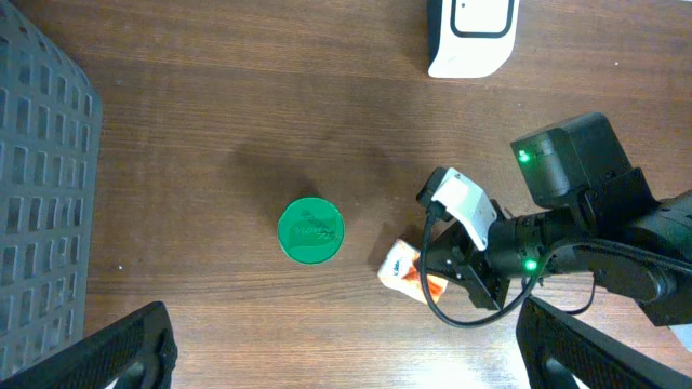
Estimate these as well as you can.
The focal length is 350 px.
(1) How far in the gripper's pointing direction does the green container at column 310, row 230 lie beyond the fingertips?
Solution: about 0.219 m
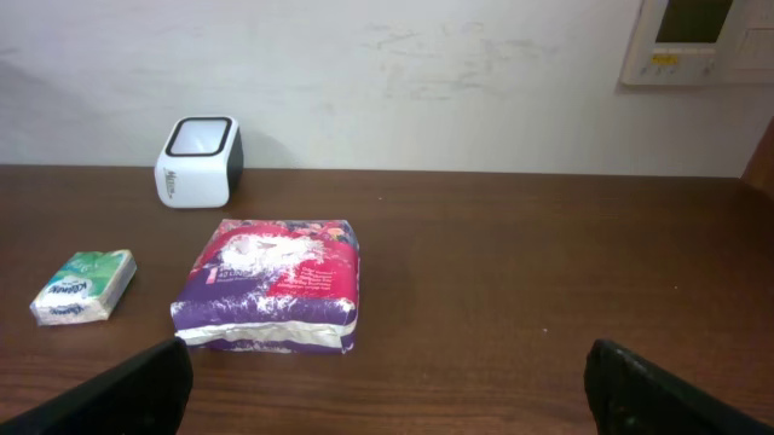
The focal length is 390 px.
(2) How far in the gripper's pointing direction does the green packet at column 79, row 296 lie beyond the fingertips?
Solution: about 0.192 m
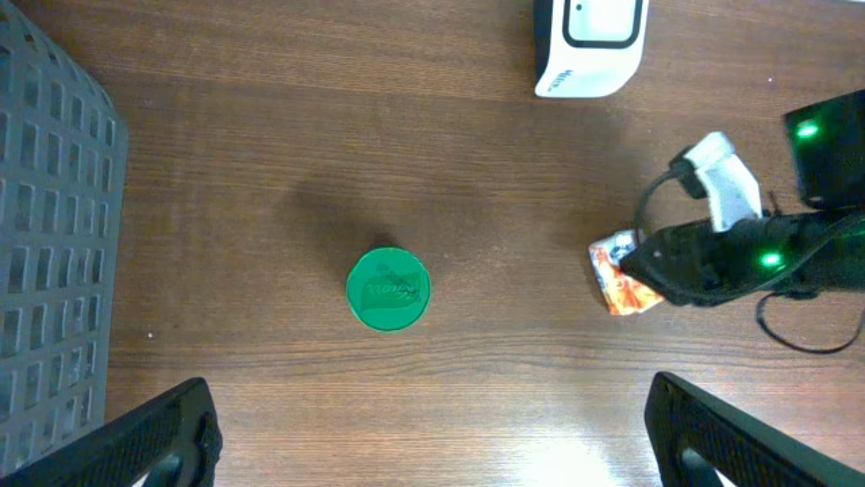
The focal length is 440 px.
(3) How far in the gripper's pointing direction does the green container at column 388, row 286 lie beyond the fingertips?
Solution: about 0.220 m
